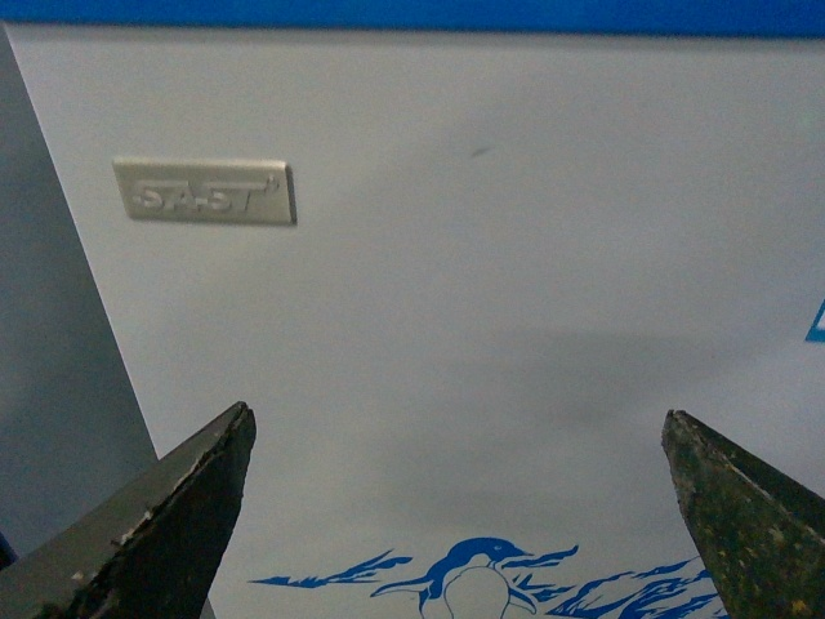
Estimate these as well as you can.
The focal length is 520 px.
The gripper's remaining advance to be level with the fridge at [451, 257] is twelve centimetres.
